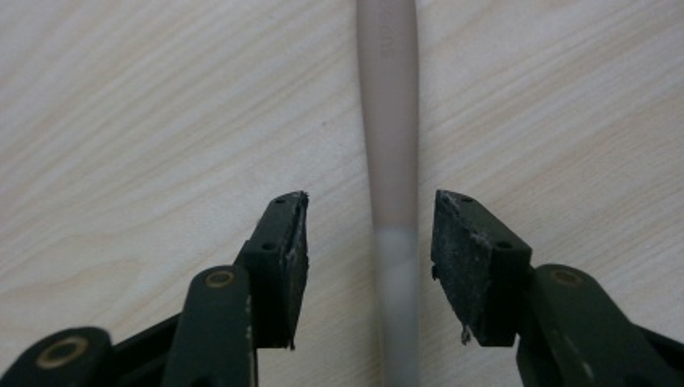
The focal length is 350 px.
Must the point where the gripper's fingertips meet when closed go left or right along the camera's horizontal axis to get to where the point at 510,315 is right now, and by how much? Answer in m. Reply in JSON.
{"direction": "right", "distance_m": 0.026}

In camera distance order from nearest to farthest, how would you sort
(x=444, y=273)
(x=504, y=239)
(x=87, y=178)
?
(x=504, y=239), (x=444, y=273), (x=87, y=178)

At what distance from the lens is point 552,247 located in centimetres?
13.2

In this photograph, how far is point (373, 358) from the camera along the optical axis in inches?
5.40

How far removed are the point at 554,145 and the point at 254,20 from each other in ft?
0.448

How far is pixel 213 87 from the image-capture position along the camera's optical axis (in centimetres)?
15.4

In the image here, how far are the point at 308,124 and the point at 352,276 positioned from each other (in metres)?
0.065

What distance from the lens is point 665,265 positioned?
127 mm

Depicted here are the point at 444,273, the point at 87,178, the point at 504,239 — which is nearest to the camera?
the point at 504,239

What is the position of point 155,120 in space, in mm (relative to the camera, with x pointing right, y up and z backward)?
(-83, 33, -156)

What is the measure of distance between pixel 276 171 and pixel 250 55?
5.3 centimetres

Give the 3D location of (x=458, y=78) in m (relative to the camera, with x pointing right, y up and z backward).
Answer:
(0.048, 0.047, -0.142)

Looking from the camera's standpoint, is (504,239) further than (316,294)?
No

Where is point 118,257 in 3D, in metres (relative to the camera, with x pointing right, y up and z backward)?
(-0.097, -0.028, -0.151)

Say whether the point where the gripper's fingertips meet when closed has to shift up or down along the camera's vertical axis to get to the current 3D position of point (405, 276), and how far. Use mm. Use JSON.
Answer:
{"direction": "down", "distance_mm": 21}

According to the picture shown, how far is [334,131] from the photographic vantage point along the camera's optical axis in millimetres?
146

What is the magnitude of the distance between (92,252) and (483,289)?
0.527 feet

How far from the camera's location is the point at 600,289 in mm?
64

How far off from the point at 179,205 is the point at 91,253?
4.6cm

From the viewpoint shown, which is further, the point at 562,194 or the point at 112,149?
the point at 112,149

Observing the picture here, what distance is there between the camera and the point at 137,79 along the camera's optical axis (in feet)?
0.524

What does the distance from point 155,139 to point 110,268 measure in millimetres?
60

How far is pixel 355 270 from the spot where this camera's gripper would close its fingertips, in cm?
3.5

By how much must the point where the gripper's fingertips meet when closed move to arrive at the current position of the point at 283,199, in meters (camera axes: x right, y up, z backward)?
(-0.026, 0.006, 0.016)

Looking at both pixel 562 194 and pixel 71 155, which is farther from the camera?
pixel 71 155

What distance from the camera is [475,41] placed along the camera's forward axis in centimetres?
14.3

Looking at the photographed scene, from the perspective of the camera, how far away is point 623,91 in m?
0.135
